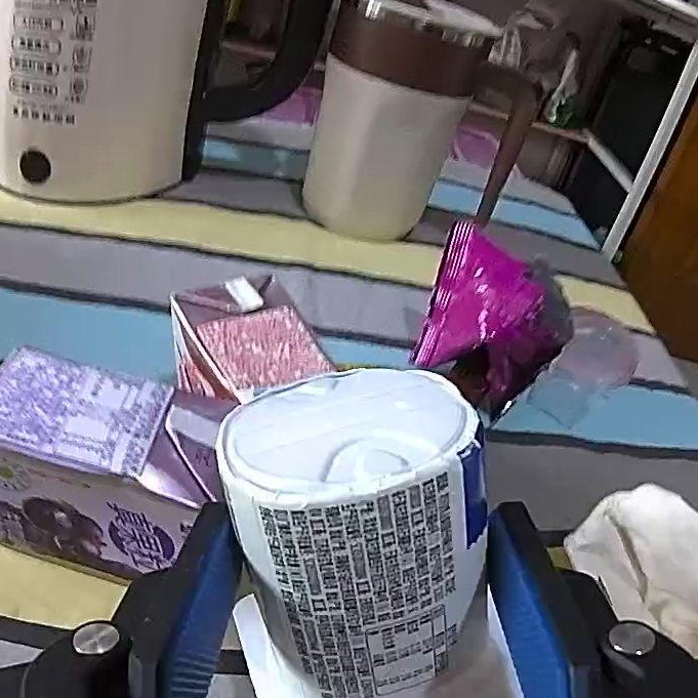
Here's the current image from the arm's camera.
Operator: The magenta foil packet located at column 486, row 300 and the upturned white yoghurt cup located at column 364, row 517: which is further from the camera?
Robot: The magenta foil packet
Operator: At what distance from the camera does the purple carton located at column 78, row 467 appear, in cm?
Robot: 13.5 centimeters
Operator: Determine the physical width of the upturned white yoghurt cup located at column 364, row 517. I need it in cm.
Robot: 4.1 centimeters
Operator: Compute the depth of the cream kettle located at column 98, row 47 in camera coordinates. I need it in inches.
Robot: 10.5 inches
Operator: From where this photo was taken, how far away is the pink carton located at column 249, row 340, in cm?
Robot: 18.5 centimeters
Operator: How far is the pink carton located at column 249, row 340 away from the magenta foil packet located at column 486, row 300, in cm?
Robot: 10.6 centimeters
